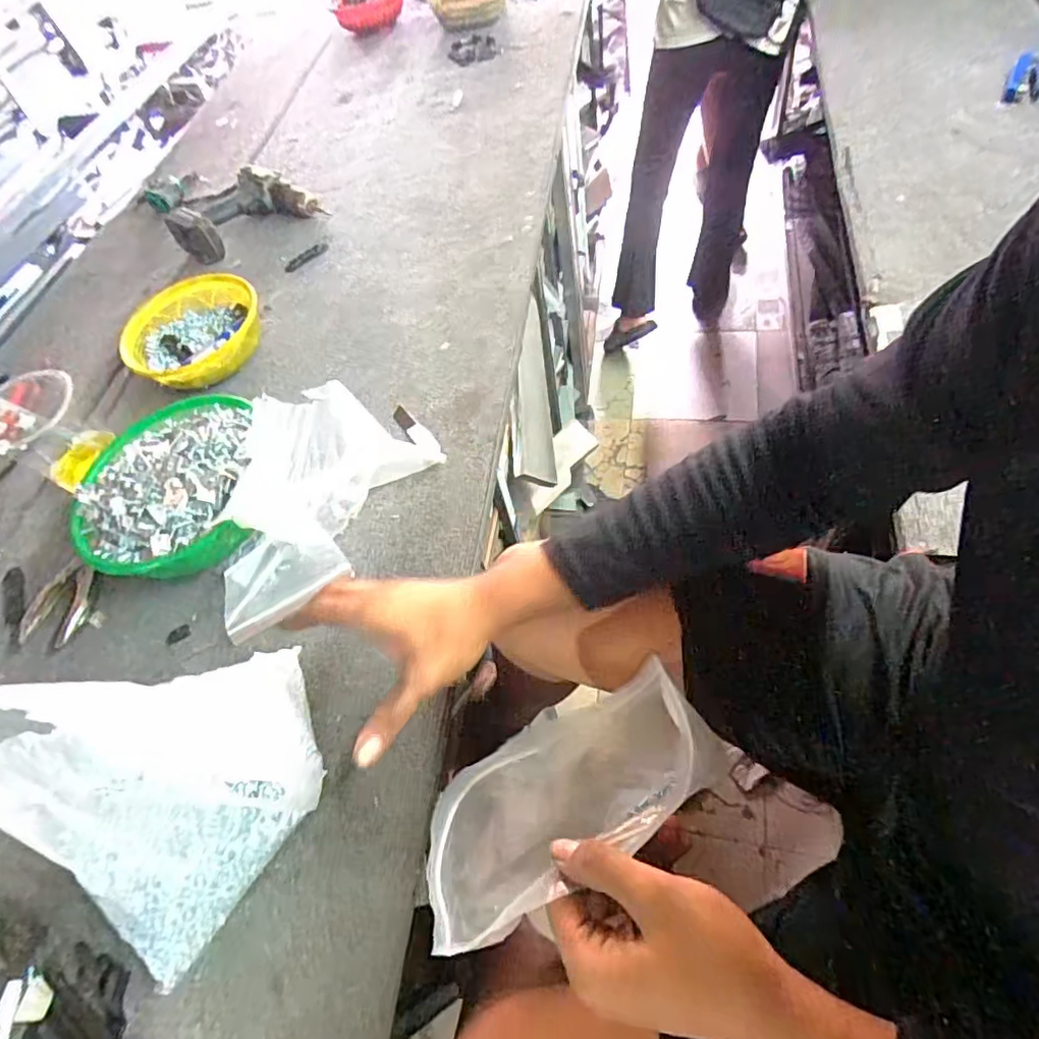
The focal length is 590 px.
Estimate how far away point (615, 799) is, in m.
0.375
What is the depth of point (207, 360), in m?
0.798
